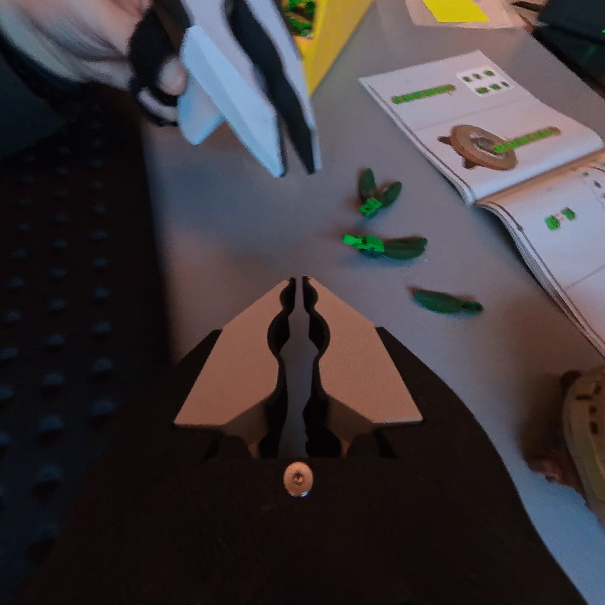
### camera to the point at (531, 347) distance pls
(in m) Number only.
0.174

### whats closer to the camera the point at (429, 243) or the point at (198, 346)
point at (198, 346)

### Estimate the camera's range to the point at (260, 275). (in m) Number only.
0.185

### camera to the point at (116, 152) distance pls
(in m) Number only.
0.193

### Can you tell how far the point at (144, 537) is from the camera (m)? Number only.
0.043

